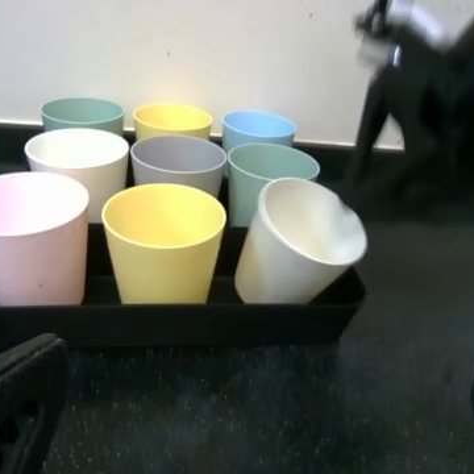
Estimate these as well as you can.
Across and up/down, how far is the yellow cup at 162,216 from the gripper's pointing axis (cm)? 7.3 centimeters to the left / 4.5 centimeters down.
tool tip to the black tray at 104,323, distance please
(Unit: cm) 18.6 centimeters.
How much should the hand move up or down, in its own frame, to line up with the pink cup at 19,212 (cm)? 3.3 centimeters down.
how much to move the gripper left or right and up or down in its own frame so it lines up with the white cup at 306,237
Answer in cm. 2.7 centimeters to the right / 6.0 centimeters down.
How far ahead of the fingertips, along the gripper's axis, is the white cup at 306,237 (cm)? 20.1 centimeters.
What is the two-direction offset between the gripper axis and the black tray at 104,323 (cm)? 9.7 centimeters to the left / 8.8 centimeters down.
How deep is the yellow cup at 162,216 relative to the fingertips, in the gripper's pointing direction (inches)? 7.8 inches.
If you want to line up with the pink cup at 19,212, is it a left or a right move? Left.
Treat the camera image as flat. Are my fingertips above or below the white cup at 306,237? Below.
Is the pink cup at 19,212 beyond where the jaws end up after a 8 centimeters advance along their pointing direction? Yes.
